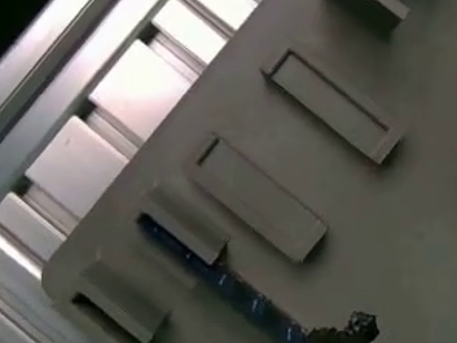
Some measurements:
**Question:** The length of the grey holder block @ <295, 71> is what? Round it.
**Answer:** Maybe 6 cm.

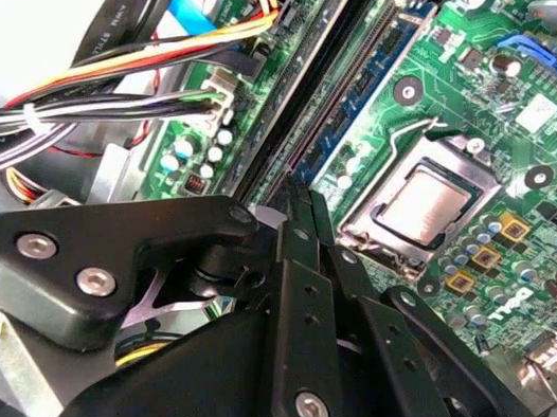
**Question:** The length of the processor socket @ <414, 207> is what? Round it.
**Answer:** Maybe 7 cm.

